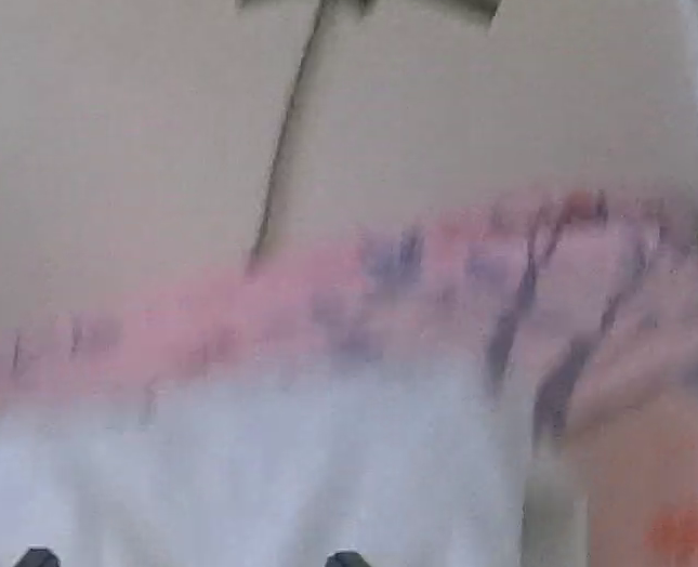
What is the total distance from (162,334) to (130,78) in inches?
9.01

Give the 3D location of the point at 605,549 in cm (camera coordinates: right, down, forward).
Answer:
(10.0, 9.6, 28.2)

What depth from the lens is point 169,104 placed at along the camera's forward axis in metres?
0.680

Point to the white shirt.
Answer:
(214, 518)

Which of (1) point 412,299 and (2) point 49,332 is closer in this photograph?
(1) point 412,299

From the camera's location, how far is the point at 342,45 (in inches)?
25.94

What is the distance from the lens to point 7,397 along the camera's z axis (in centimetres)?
63.7

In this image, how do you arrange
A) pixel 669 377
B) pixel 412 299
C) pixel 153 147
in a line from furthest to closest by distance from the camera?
pixel 153 147, pixel 412 299, pixel 669 377

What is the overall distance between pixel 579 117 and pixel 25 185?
50.4 cm

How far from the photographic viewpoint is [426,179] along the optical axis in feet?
2.259

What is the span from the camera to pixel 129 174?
702mm

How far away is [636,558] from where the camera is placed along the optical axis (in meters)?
0.271

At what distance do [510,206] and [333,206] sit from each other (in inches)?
6.06

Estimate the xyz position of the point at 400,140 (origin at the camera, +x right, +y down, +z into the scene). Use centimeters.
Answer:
(4.7, -12.2, 68.1)

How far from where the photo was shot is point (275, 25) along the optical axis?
0.656 m

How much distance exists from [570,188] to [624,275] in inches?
6.29

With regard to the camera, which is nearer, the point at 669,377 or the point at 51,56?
the point at 669,377

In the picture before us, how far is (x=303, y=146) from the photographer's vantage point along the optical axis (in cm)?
68.8
